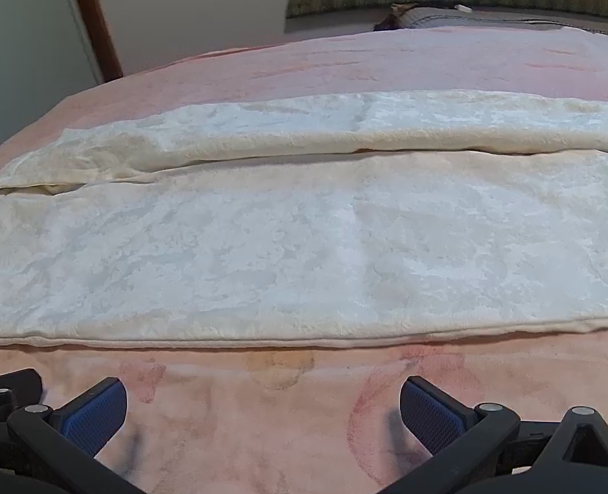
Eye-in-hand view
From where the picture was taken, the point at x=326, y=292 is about 25 centimeters away.
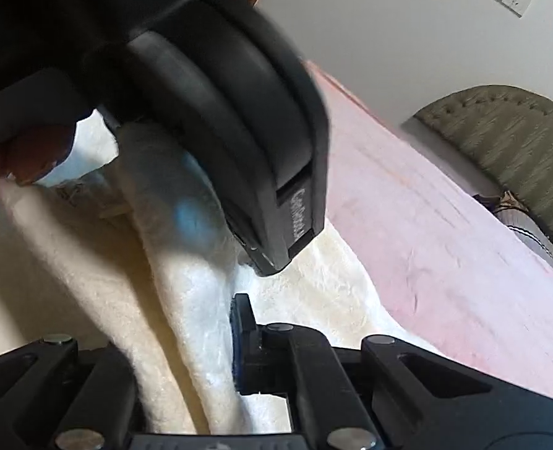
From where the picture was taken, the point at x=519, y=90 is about 132 centimeters away.
